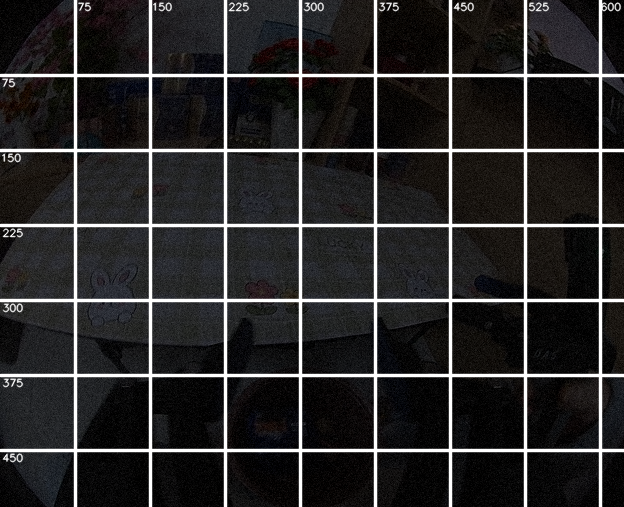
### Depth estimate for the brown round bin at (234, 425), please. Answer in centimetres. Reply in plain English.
From the viewpoint of this photo, the brown round bin at (234, 425) is 28.8 cm away.

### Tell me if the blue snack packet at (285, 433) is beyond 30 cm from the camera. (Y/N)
Y.

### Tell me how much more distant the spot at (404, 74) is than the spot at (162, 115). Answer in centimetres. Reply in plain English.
Along the depth axis, the spot at (404, 74) lies beyond the spot at (162, 115) by 9.5 cm.

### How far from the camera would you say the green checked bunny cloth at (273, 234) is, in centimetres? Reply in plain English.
The camera sees the green checked bunny cloth at (273, 234) at a depth of 38.8 cm.

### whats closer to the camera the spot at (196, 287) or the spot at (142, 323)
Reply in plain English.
Comparing how far the spot at (196, 287) and the spot at (142, 323) are from the camera, the nearer is the spot at (142, 323).

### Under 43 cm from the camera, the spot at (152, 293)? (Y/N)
Y.

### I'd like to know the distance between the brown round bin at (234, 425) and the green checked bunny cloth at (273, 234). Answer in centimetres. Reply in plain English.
The estimated distance from the green checked bunny cloth at (273, 234) to the brown round bin at (234, 425) is 31.5 cm.

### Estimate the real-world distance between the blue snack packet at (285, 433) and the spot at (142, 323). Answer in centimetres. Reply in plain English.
A straight line from the blue snack packet at (285, 433) to the spot at (142, 323) would be 35.3 cm long.

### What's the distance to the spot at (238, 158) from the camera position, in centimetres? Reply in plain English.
In this image, the depth of the spot at (238, 158) is roughly 58.9 cm.

